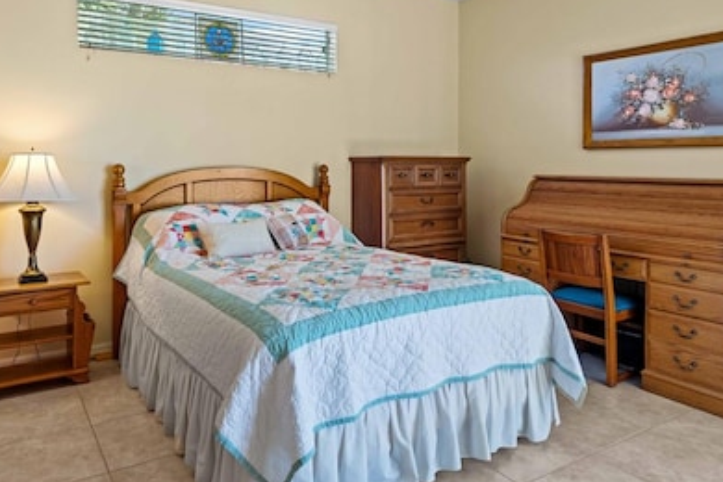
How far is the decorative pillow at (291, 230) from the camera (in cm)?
352.0
